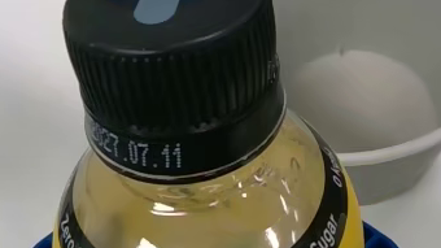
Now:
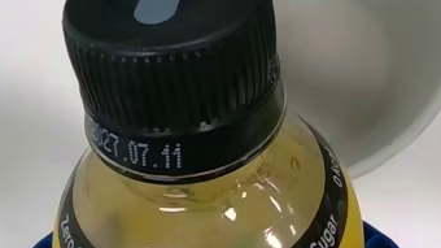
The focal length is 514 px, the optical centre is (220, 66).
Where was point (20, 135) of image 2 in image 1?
[53, 140]
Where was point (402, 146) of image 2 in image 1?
out of view
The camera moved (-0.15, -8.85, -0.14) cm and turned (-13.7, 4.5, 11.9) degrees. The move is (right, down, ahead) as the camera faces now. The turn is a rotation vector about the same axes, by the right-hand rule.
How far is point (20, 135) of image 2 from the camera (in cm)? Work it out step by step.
Same point in image 1: (53, 140)
Lens distortion: small
Without the rotation = (53, 140) rotated by (13.7, -4.5, -11.9) degrees = (16, 55)
Shift in y = 55 - 135 = -80 px
Pixels from centre = 55 - 66 = -11 px
Depth = (focal length * move down - pixels from centre * move ahead) / shift = (514 * (-8.85) - (-11) * (-0.14)) / (-80) = (-4548.9 - 1.54) / (-80) = -4550.44 / (-80) = 56.9 cm
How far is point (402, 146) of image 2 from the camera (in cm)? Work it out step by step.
Same point in image 1: out of view, so can't triangulate
Estimated depth ≈ 24.7 cm
